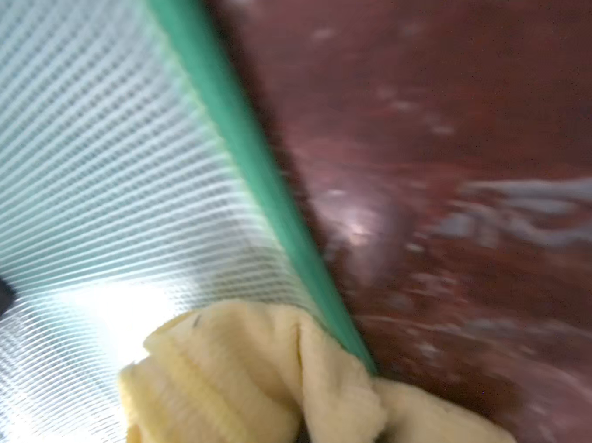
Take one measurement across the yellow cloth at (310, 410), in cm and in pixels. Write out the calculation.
Real size ~ 9.1 cm
Edges: (125, 410), (464, 410)
Size in the image = 464 - 125 = 339 px
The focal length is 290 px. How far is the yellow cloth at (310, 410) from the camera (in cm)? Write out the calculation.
Depth = focal length * real size / size in the image = 290 * 9.1 / 339 = 7.8 cm
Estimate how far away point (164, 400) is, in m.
0.073
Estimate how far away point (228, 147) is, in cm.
6.4
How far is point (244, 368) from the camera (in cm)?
7.9
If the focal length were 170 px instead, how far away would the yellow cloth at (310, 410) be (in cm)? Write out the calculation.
Depth = focal length * real size / size in the image = 170 * 9.1 / 339 = 4.6 cm
